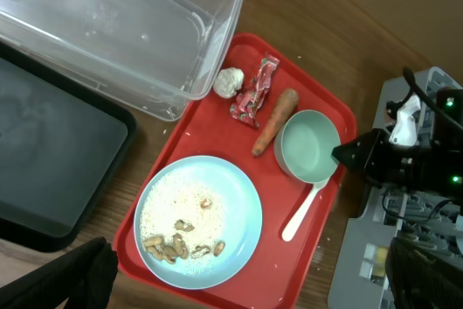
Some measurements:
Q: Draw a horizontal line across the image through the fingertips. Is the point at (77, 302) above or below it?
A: Below
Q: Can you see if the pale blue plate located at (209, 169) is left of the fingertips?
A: Yes
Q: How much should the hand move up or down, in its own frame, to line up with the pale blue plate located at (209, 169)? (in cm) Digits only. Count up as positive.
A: -14
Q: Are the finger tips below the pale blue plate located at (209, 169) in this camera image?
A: Yes
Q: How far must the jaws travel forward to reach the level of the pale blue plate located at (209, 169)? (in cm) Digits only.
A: 29
